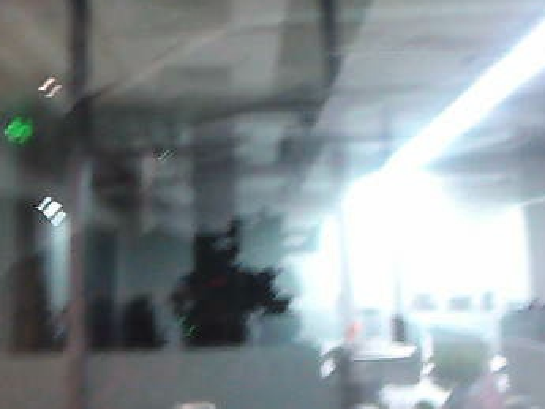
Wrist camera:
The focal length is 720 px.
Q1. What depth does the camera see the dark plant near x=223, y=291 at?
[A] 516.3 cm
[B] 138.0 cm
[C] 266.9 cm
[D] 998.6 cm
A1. C

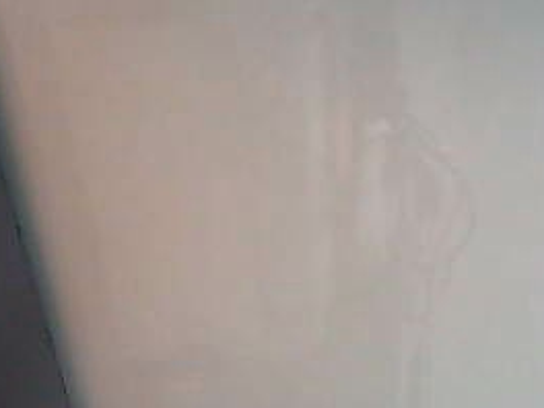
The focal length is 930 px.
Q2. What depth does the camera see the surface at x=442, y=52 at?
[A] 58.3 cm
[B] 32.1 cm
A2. B

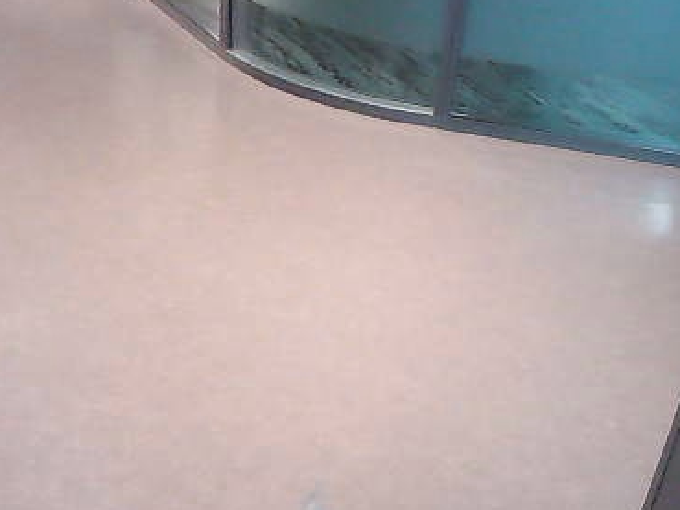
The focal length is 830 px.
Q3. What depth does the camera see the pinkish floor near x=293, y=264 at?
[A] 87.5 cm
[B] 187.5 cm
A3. B

